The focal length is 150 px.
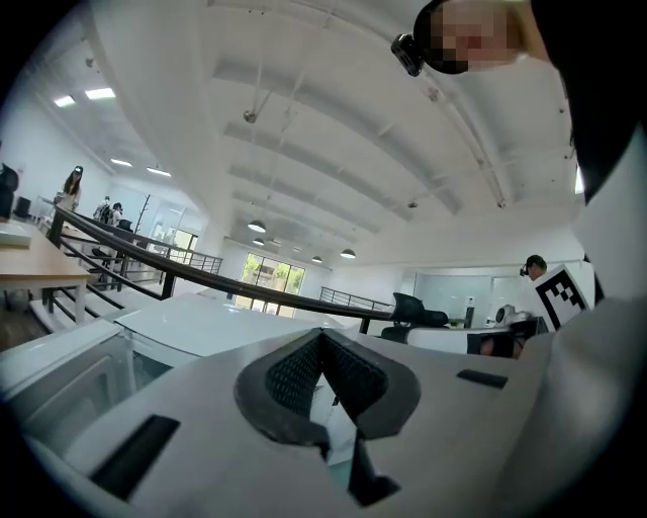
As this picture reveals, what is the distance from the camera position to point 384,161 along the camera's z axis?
2833 mm

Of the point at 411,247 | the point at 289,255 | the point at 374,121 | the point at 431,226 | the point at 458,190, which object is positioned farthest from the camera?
the point at 289,255

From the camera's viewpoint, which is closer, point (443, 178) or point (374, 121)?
point (374, 121)

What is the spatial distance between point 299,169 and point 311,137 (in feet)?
3.484

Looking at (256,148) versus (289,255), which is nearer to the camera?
(256,148)

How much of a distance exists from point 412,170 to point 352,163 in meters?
1.363

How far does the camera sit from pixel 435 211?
3.721 metres

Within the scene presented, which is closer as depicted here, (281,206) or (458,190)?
(458,190)

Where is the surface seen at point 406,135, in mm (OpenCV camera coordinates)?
(1492, -2177, 2093)

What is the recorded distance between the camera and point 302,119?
2.283 metres

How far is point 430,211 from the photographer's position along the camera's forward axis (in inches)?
149.37

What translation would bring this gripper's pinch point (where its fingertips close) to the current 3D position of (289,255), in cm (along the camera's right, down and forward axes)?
(-146.0, -11.6, 640.1)

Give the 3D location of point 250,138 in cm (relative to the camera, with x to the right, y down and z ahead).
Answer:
(-162.1, -264.7, 270.1)

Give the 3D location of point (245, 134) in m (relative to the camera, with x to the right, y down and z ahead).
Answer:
(-1.733, -2.736, 2.634)

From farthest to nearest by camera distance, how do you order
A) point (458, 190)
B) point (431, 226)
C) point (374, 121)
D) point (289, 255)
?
1. point (289, 255)
2. point (431, 226)
3. point (458, 190)
4. point (374, 121)

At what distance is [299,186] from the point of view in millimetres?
4428

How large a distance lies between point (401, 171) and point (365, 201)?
5.067 feet

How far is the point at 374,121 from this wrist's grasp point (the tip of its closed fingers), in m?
3.198

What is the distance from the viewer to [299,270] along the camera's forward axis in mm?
6547

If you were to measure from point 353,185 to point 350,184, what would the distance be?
91 millimetres

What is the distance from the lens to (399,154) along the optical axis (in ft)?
8.350

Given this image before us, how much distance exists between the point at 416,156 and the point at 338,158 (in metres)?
1.673

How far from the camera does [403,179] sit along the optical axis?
315.4 cm

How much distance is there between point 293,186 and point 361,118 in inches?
113.66

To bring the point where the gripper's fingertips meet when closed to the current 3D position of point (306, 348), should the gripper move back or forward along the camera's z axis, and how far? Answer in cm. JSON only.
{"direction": "back", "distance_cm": 2.6}

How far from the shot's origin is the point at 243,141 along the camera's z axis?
281.2 centimetres

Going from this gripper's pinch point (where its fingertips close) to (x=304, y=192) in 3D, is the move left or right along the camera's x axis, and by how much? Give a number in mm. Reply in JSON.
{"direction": "left", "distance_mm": 598}
